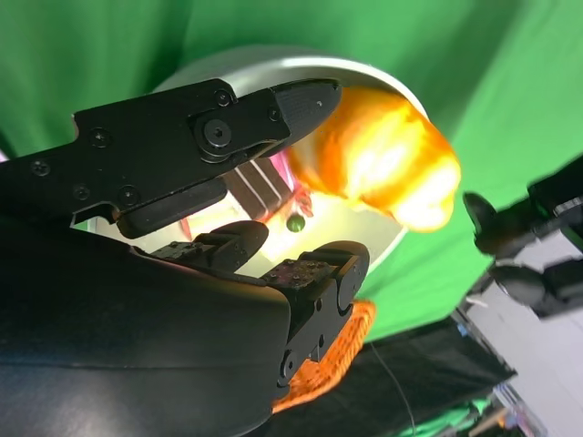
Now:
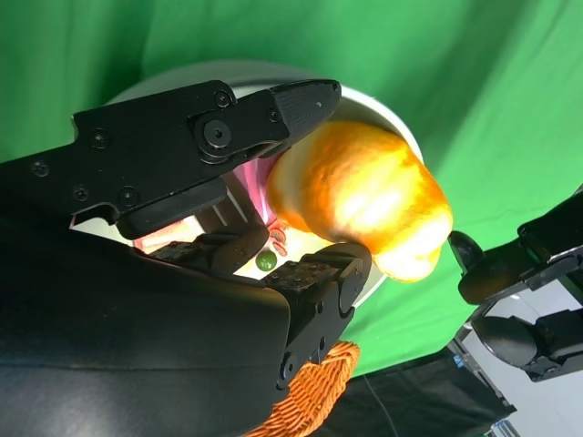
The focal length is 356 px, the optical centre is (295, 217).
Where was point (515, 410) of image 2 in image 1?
[516, 373]
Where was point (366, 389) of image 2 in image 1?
[374, 358]
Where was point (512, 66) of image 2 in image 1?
[519, 39]
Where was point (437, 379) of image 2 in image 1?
[442, 346]
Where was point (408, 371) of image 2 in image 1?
[414, 340]
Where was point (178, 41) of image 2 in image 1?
[217, 22]
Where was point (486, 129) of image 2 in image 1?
[493, 100]
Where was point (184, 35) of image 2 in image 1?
[222, 16]
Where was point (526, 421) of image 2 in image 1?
[526, 387]
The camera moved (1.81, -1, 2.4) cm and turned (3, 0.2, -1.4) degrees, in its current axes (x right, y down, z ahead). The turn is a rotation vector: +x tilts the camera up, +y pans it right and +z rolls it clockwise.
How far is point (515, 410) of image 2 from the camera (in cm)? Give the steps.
Same point in image 1: (516, 373)
Lens distortion: small
Corrected for the turn = (516, 373) rotated by (-3, -0.2, 1.4) degrees = (516, 401)
Parallax in y = 401 - 410 = -9 px, too small to triangulate
Depth ~ 93.3 cm
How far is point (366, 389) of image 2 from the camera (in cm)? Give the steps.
Same point in image 1: (374, 358)
Lens distortion: small
Corrected for the turn = (374, 358) rotated by (-3, -0.2, 1.4) degrees = (371, 382)
Parallax in y = 382 - 389 = -7 px, too small to triangulate
Depth ~ 91.2 cm
